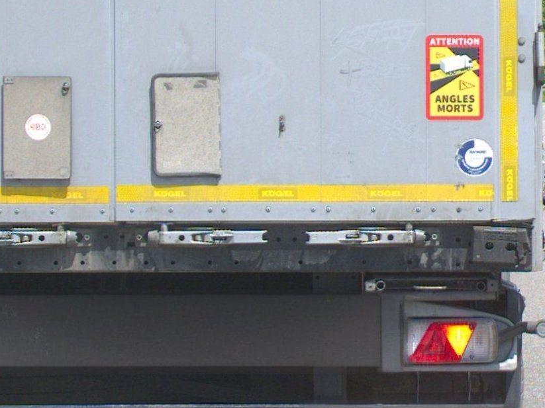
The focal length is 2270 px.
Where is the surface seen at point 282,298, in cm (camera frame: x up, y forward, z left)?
(-45, 1099, -5)

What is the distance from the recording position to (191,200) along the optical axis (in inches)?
262

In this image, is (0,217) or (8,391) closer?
(0,217)

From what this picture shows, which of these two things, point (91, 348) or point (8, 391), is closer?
point (91, 348)

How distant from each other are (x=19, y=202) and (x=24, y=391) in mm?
1156

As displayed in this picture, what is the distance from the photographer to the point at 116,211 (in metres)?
6.72

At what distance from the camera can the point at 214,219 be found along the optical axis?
22.4ft

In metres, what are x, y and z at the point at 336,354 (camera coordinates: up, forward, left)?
(-0.45, 6.86, -0.19)

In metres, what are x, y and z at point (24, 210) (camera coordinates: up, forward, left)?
(-0.02, 6.72, 0.73)

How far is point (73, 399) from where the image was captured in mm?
7886

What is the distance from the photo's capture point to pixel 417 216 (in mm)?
6598

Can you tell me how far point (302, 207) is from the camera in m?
6.63

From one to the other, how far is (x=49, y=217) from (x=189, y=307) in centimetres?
429

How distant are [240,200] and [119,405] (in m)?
1.59

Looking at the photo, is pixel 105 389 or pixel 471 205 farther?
pixel 105 389

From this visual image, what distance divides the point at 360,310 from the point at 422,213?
14.0ft

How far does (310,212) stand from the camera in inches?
263

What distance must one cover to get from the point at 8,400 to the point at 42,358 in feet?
2.99

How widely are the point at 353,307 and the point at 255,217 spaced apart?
7.80ft

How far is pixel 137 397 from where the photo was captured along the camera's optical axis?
801cm

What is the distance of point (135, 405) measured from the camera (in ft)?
26.3
